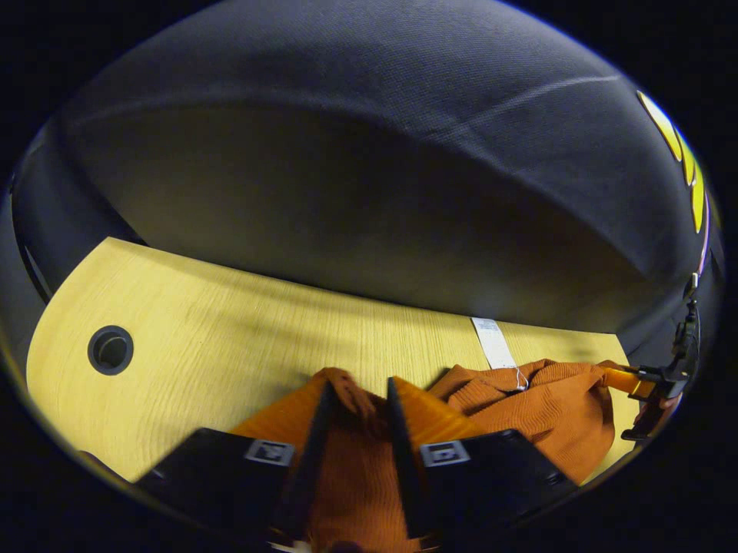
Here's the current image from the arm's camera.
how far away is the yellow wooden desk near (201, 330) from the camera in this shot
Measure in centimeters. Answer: 16.7 centimeters
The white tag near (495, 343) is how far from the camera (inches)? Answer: 10.2 inches
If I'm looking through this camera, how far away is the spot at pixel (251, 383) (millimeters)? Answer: 155 millimeters
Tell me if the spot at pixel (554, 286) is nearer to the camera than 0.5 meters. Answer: Yes
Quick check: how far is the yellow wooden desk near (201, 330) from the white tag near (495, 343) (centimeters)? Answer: 31.0 centimeters
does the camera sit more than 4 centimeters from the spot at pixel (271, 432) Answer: Yes
